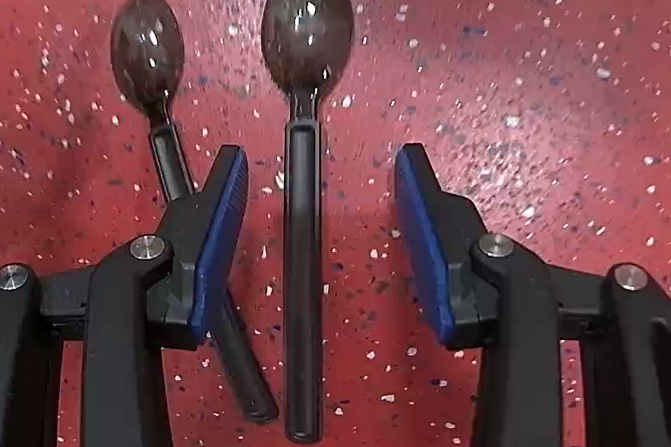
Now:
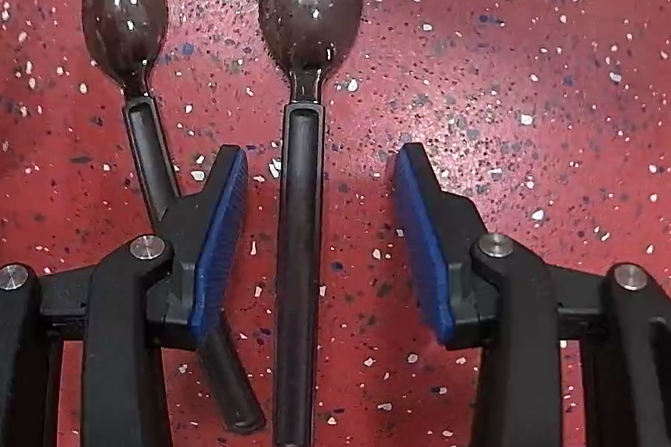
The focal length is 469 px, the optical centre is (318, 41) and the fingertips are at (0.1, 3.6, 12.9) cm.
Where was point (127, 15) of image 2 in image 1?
[149, 54]
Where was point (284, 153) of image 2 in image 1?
[287, 165]
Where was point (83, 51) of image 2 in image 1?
[113, 88]
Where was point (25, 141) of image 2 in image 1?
[66, 169]
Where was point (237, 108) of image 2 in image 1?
[246, 129]
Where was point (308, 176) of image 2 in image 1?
[307, 185]
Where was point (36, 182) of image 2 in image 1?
[77, 204]
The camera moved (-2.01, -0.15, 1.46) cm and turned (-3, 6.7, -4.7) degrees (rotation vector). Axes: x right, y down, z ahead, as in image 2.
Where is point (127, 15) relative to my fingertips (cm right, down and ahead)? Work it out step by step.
In image 1: (149, 54)
Lens distortion: small
With the camera's turn undone = (149, 54) rotated by (3, -6.7, 4.7) degrees = (84, 13)
Parallax in x = 84 − 127 = -43 px
Pixels from centre = 84 − 318 = -234 px
Depth = (focal length × move right − pixels from centre × move ahead) ÷ parallax = (469 × (-2.01) − (-234) × 1.46) ÷ (-43) = (-942.69 − (-341.64)) ÷ (-43) = -601.05 ÷ (-43) = 14.0 cm
Right of the camera ≈ -6.1 cm
Down from the camera ≈ -0.8 cm
Offset = (right, down, depth) − fingertips = (-6.1, -0.8, 14.0) − (0.1, 3.6, 12.9) = (-6.2, -4.4, 1.1) cm
Between the fingers? no
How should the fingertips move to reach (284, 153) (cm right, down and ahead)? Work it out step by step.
In image 1: (287, 165)
Lens distortion: small
With the camera's turn undone = (287, 165) rotated by (3, -6.7, 4.7) degrees = (223, 136)
Parallax in x = 223 − 284 = -61 px
Pixels from centre = 223 − 318 = -95 px
Depth = (focal length × move right − pixels from centre × move ahead) ÷ parallax = (469 × (-2.01) − (-95) × 1.46) ÷ (-61) = (-942.69 − (-138.7)) ÷ (-61) = -803.99 ÷ (-61) = 13.2 cm
Right of the camera = (x − centre x) × depth ÷ focal length = (284 − 318) × 13.2 ÷ 469 = -1.0 cm
Down from the camera = (y − centre y) × depth ÷ focal length = (153 − 41) × 13.2 ÷ 469 = 3.2 cm
Offset = (right, down, depth) − fingertips = (-1.0, 3.2, 13.2) − (0.1, 3.6, 12.9) = (-1.1, -0.4, 0.3) cm
Between the fingers? yes
